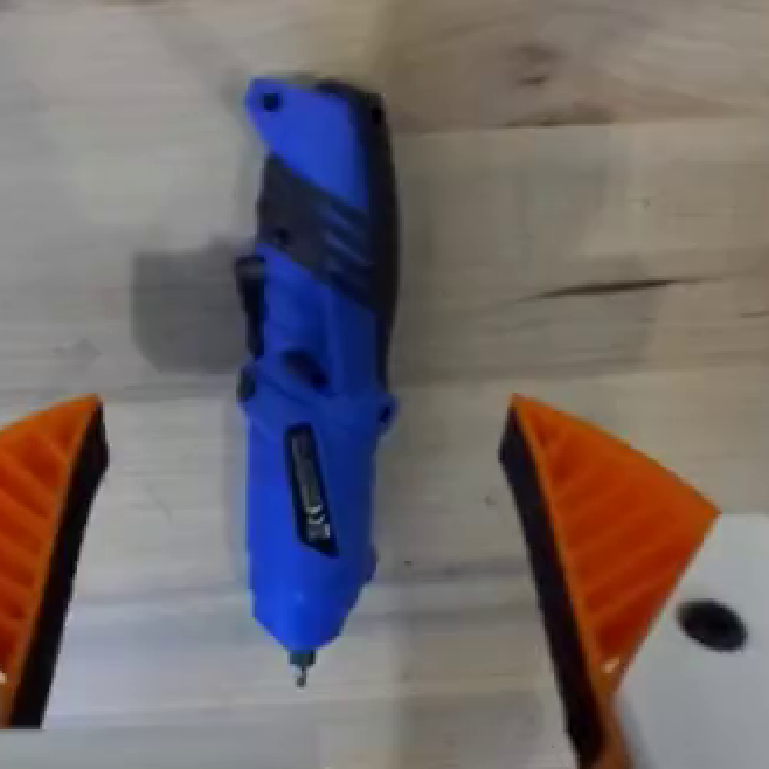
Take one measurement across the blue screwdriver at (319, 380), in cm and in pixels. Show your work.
Actual size: about 5.4 cm
Edges: (239, 380), (386, 380)
Size in the image = 386 - 239 = 147 px
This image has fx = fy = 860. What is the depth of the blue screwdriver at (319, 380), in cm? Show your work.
Distance from the camera = focal length * actual size / size in the image = 860 * 5.4 / 147 = 31.6 cm
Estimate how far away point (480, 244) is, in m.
0.343
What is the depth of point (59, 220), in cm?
33.2
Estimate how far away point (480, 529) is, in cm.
37.7
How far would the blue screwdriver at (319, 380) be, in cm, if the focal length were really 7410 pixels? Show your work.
Distance from the camera = focal length * actual size / size in the image = 7410 * 5.4 / 147 = 272.2 cm
